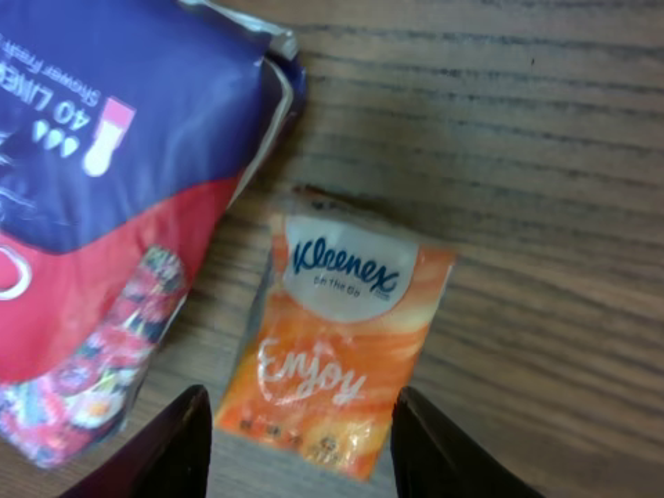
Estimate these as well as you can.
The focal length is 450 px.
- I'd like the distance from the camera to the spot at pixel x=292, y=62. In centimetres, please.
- About 11.5 cm from the camera.
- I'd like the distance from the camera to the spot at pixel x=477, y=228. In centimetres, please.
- About 14.1 cm from the camera.
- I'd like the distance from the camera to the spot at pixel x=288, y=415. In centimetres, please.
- About 12.8 cm from the camera.
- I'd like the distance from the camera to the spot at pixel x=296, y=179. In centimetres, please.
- About 14.4 cm from the camera.
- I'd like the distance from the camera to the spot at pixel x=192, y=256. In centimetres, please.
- About 10.4 cm from the camera.
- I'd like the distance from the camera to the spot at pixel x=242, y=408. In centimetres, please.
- About 12.9 cm from the camera.
